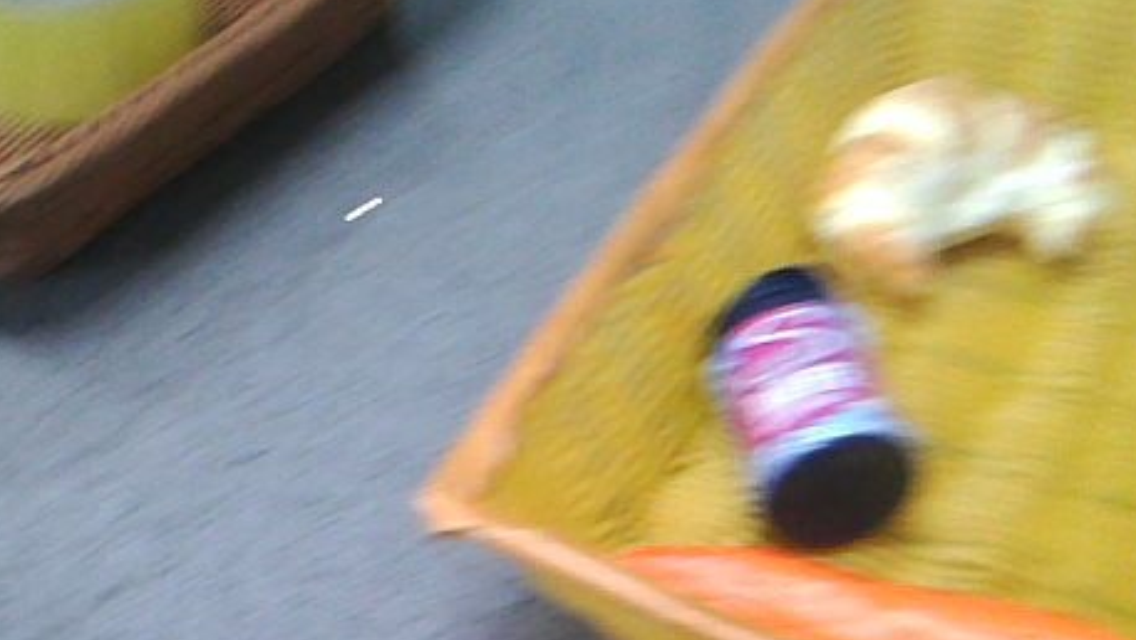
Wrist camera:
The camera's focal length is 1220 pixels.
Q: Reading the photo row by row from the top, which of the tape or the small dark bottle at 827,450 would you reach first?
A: The tape
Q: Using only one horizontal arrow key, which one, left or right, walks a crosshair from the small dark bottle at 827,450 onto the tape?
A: Left
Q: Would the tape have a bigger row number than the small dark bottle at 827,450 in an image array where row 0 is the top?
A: No
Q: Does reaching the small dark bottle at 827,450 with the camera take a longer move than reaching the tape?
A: No
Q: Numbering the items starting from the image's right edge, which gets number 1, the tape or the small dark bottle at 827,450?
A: The small dark bottle
